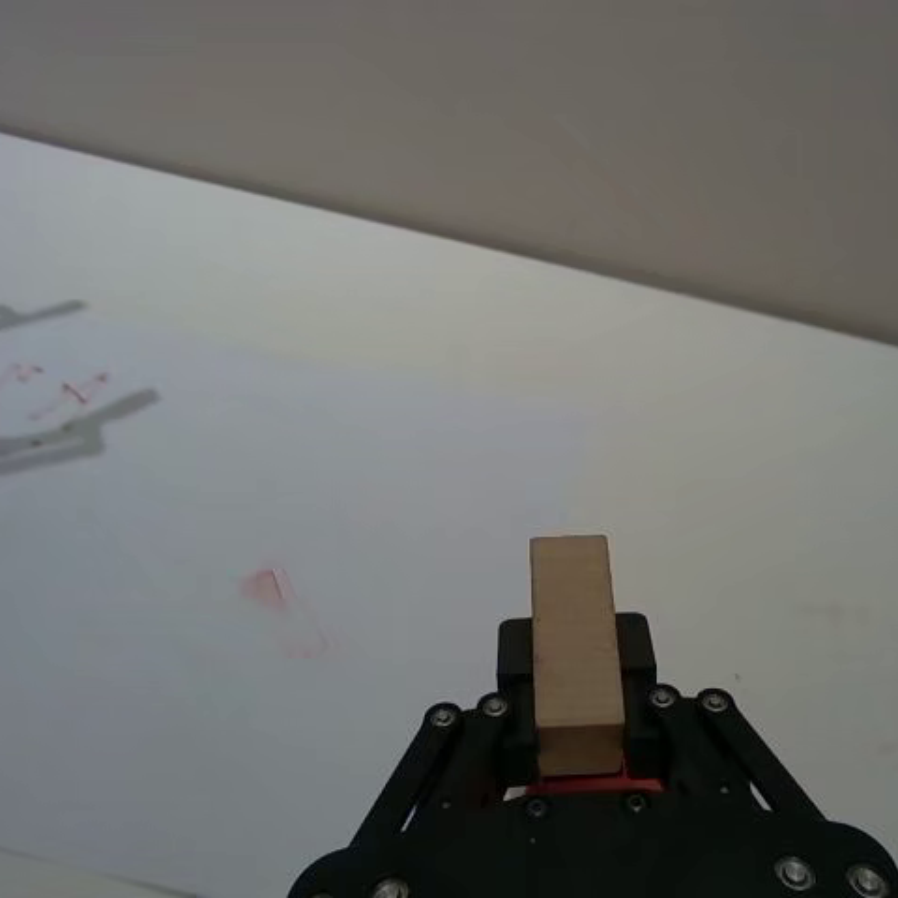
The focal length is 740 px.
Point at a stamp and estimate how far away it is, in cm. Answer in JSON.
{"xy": [573, 620], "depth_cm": 15.6}
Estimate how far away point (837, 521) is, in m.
0.289
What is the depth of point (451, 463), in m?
0.288
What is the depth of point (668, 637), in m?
0.244
